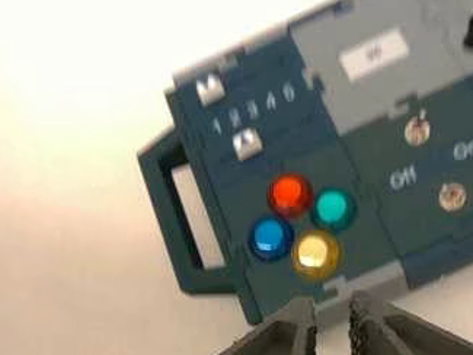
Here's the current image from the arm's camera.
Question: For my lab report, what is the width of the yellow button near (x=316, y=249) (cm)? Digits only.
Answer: 3.1

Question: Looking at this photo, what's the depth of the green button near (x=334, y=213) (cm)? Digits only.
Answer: 41.7

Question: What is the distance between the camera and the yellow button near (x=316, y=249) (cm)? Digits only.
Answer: 41.1

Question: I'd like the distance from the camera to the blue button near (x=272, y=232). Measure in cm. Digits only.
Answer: 42.2

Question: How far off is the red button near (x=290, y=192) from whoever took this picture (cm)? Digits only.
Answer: 42.8

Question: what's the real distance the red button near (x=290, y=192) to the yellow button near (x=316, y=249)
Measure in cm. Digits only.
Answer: 4.5

